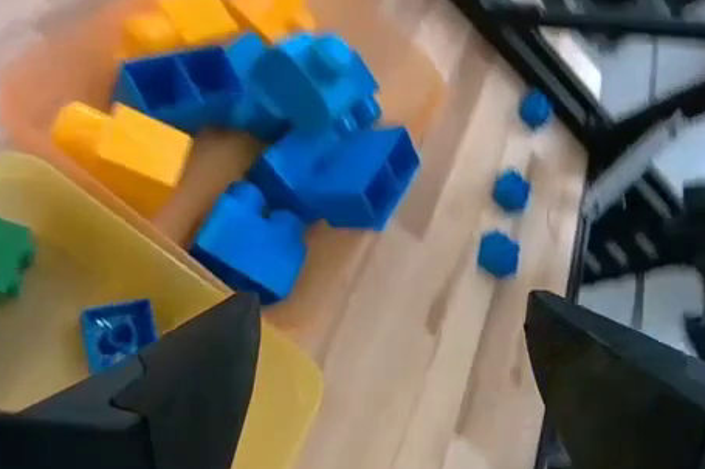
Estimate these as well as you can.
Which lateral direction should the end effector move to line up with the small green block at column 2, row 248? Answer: Left
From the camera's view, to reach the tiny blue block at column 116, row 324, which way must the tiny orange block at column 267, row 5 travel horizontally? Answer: Left
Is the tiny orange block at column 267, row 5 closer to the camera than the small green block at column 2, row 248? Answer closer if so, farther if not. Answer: Farther
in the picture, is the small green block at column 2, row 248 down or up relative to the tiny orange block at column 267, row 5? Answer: Down
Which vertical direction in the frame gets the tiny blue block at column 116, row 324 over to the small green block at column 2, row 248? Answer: Up
